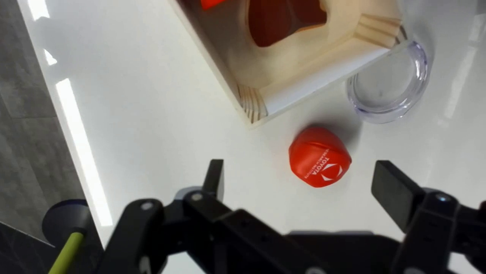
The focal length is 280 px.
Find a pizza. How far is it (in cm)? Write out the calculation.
Position in the image: (277, 22)
Endpoints: (248, 23), (324, 23)
Size in pixels = 324 - 248 = 76 px
Actual size ≈ 6.2 cm
Depth = focal length * actual size / size in pixels = 280 * 6.2 / 76 = 22.8 cm
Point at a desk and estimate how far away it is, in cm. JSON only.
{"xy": [152, 95], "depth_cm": 25.5}
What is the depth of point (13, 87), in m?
1.074
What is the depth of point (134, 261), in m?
0.081
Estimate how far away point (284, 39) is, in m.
0.241
